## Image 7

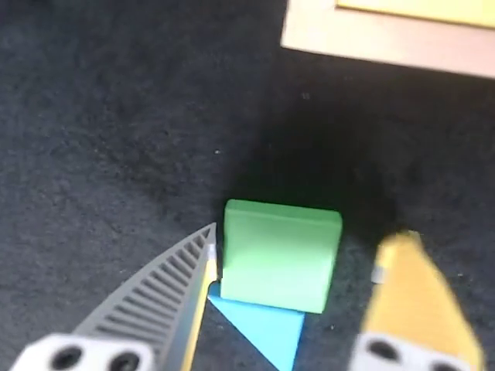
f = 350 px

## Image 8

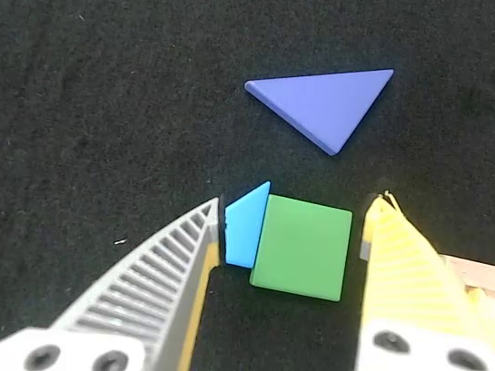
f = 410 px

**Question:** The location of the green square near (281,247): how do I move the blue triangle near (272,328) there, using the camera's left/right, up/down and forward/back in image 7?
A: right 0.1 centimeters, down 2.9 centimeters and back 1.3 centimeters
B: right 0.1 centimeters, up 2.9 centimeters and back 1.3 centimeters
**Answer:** B: right 0.1 centimeters, up 2.9 centimeters and back 1.3 centimeters

